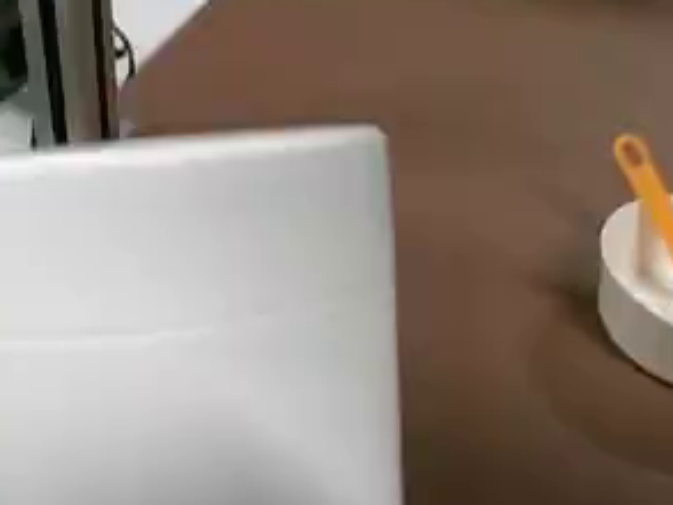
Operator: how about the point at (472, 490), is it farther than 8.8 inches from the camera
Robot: yes
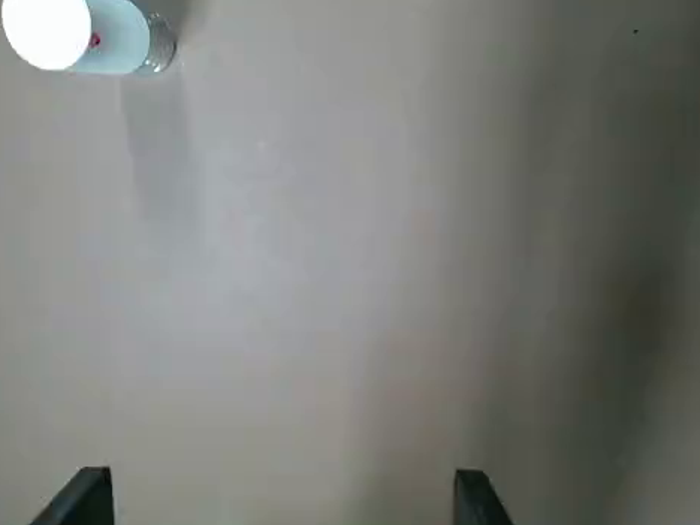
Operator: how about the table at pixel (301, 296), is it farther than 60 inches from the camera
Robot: no
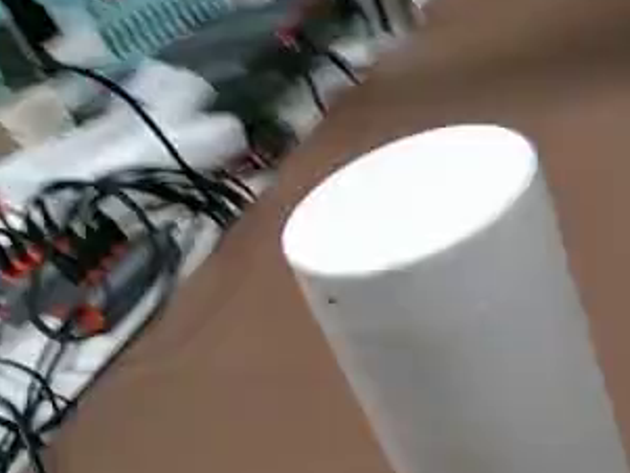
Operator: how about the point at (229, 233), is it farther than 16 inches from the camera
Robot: yes
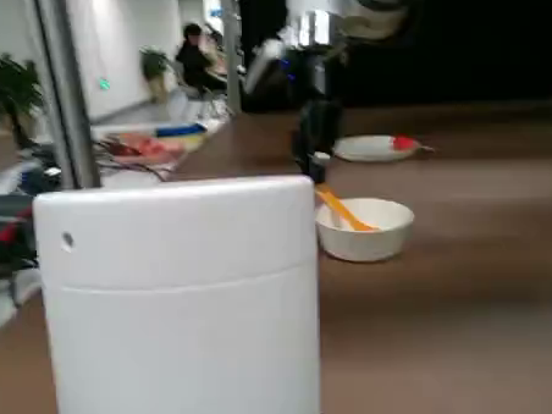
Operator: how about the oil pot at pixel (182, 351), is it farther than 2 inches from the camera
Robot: yes
